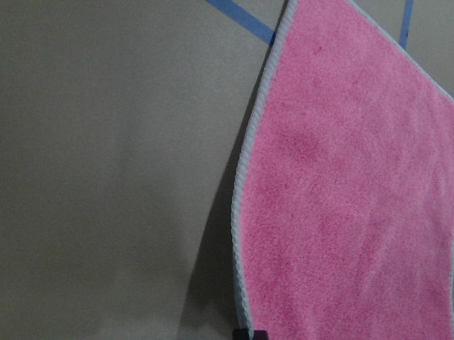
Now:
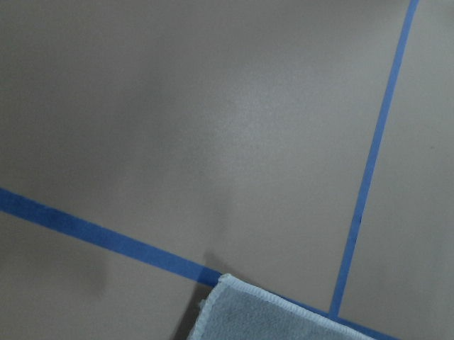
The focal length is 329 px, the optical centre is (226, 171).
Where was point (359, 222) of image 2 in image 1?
[405, 36]
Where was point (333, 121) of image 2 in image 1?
out of view
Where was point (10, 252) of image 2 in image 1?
out of view
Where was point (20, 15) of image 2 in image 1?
out of view
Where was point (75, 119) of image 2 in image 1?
out of view
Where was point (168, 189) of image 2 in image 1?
out of view
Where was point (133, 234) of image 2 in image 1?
out of view
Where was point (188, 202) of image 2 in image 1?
out of view
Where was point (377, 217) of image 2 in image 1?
[419, 36]
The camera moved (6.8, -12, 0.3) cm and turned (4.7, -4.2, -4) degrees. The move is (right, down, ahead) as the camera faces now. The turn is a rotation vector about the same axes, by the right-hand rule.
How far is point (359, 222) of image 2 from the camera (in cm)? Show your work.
Same point in image 1: (405, 36)
Lens distortion: small
Without the rotation = (405, 36) rotated by (-4.7, 4.2, 4) degrees = (440, 75)
Shift in y = 75 - 222 = -147 px
Pixels from centre = 75 - 171 = -96 px
Depth = (focal length × move down - pixels from centre × move ahead) / shift = (329 × (-12) - (-96) × 0.3) / (-147) = (-3948 - (-28.8)) / (-147) = -3919.2 / (-147) = 26.7 cm
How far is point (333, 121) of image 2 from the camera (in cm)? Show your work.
Same point in image 1: out of view, so can't triangulate
Estimated depth ≈ 26.3 cm
